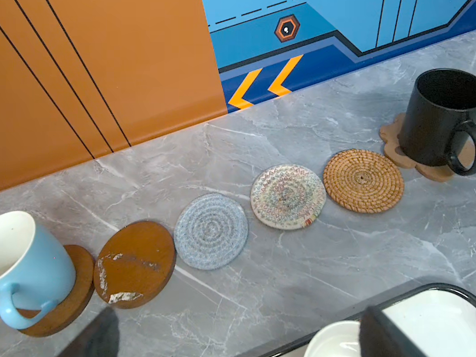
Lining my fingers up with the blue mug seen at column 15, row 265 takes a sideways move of 22 centimetres left.
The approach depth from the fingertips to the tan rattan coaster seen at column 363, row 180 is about 31 centimetres.
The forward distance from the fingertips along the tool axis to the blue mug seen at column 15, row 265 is 17 centimetres.
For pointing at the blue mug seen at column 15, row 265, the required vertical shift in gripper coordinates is down.
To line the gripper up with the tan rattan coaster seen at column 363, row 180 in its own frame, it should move 18 centimetres right and 14 centimetres down.
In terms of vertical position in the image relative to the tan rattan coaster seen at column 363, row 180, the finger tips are further down.
